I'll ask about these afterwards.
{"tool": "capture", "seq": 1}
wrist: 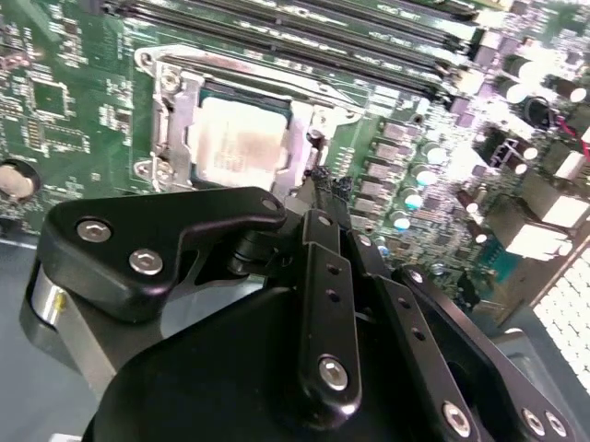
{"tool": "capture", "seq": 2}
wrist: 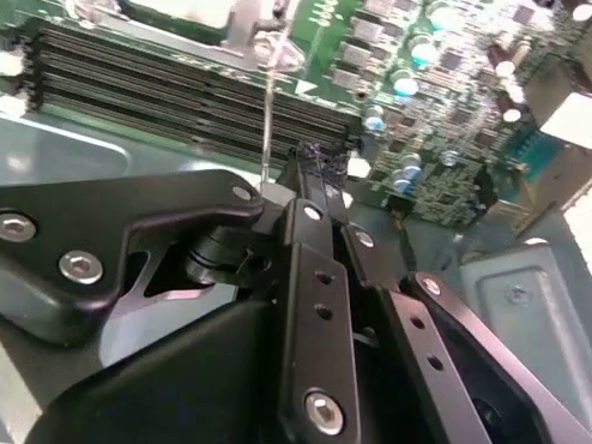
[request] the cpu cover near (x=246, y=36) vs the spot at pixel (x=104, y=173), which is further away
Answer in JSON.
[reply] {"answer": "spot at pixel (x=104, y=173)"}
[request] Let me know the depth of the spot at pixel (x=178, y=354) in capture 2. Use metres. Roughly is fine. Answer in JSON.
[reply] {"answer_m": 0.07}
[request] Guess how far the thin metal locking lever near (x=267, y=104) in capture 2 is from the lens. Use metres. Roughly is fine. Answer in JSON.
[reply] {"answer_m": 0.20}
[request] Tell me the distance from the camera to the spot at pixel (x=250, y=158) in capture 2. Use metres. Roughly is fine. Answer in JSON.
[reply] {"answer_m": 0.22}
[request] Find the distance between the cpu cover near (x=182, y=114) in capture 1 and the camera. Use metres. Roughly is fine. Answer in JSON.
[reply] {"answer_m": 0.17}
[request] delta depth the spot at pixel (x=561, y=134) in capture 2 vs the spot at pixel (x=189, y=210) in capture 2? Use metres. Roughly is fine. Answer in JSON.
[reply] {"answer_m": 0.08}
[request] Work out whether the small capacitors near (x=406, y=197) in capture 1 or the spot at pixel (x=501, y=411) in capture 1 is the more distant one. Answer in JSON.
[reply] {"answer": "small capacitors near (x=406, y=197) in capture 1"}
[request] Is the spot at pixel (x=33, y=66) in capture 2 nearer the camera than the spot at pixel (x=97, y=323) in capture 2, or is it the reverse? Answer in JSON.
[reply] {"answer": "spot at pixel (x=97, y=323) in capture 2"}
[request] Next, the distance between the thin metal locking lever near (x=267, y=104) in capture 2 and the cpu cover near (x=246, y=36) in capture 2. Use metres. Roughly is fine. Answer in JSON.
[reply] {"answer_m": 0.03}
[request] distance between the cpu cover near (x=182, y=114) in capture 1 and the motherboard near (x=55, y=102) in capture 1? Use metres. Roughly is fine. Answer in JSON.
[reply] {"answer_m": 0.06}
